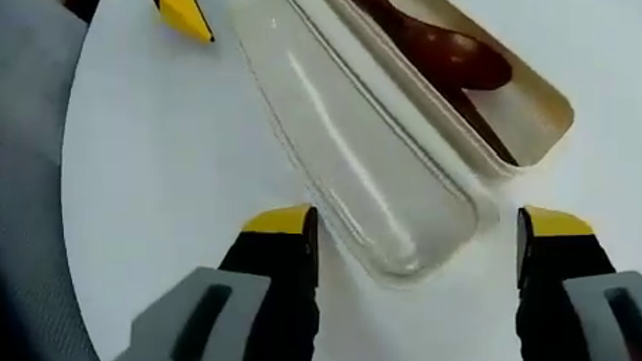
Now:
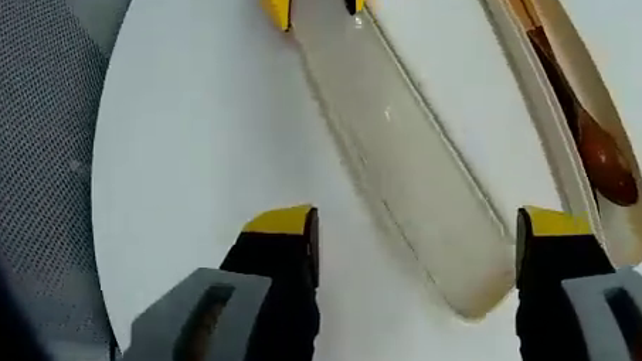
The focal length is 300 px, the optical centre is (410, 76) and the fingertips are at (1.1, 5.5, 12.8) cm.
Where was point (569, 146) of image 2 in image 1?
[409, 70]
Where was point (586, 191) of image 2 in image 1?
[442, 105]
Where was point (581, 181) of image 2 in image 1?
[434, 98]
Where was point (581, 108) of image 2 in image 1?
[415, 23]
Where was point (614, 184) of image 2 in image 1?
[476, 75]
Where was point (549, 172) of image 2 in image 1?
[410, 102]
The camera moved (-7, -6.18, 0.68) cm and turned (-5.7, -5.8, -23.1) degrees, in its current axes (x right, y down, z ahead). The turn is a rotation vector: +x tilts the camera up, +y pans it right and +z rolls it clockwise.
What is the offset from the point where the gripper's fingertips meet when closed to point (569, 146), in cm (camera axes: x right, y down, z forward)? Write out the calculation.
In image 1: (409, 70)
Lens distortion: too large to triangulate
Depth by eye ≈ 14.7 cm
Right of the camera ≈ 8.8 cm
Down from the camera ≈ 3.9 cm
Offset = (right, down, depth) - fingertips = (8.8, 3.9, 14.7) - (1.1, 5.5, 12.8) = (7.7, -1.6, 1.9) cm
Would closing now pinch that exact spot? no
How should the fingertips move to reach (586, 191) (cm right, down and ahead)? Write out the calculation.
In image 1: (442, 105)
Lens distortion: too large to triangulate
Depth by eye ≈ 13.4 cm
Right of the camera ≈ 9.5 cm
Down from the camera ≈ 6.3 cm
Offset = (right, down, depth) - fingertips = (9.5, 6.3, 13.4) - (1.1, 5.5, 12.8) = (8.4, 0.8, 0.6) cm
Would closing now pinch that exact spot? no
